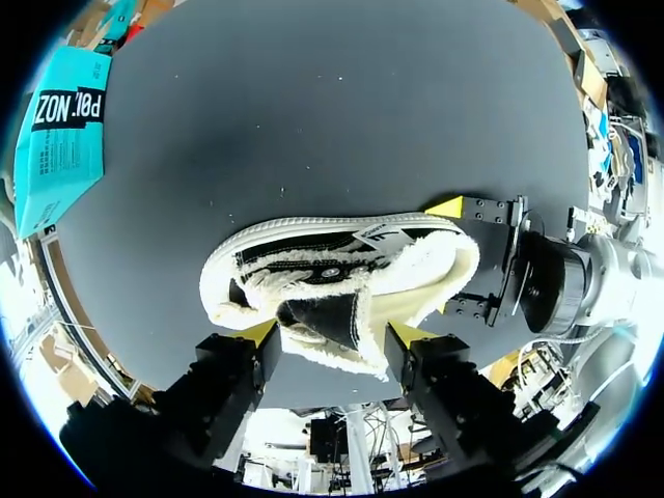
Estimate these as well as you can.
Measured point to point, the tongue seen at (327, 317) and the spot at (364, 55) are 22.4 cm apart.
The spot at (237, 121) is more remote from the camera than the tongue seen at (327, 317) by 4.7 cm.
The vector from the spot at (344, 245) to the spot at (237, 121) has a length of 15.1 cm.
